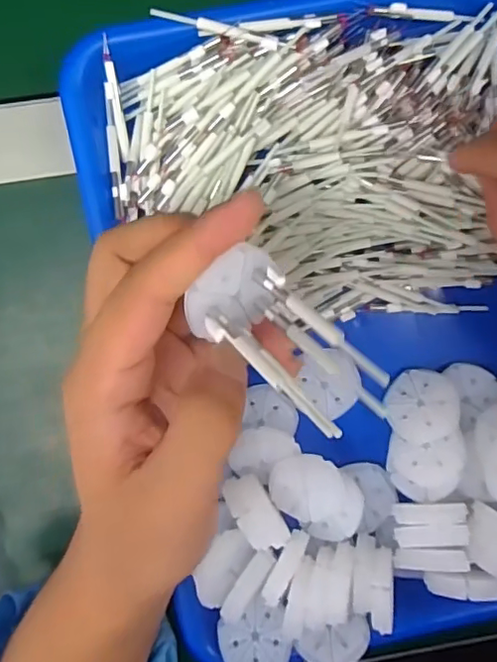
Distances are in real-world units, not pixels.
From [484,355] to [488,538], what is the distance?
0.092 m

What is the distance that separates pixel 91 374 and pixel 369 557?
181 millimetres

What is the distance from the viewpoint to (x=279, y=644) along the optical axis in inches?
11.96

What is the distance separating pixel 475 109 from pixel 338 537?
0.232 metres

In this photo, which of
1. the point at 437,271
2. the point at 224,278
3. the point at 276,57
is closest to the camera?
the point at 224,278

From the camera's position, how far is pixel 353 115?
269mm

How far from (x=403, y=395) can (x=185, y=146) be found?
0.171 metres

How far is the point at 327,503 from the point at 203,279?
0.154 metres

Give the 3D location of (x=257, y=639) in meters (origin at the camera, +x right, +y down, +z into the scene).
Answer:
(0.006, 0.156, 0.305)

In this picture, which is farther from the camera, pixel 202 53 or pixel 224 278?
pixel 202 53

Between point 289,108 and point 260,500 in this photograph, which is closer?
point 289,108

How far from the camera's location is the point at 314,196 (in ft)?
0.891

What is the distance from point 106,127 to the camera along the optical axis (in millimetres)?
270

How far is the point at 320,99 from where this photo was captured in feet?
0.870

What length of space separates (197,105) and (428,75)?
115 mm

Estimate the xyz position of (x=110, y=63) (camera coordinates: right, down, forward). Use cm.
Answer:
(-6.6, -12.9, 25.8)

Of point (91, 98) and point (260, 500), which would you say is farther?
point (260, 500)

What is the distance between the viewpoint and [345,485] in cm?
29.2

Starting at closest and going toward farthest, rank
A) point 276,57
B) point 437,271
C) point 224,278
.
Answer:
point 224,278, point 276,57, point 437,271

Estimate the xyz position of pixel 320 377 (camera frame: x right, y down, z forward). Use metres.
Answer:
(0.040, 0.023, 0.302)

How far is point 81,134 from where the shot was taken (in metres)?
0.263

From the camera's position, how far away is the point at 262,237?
0.284 metres

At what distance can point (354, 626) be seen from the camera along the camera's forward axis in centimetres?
29.9
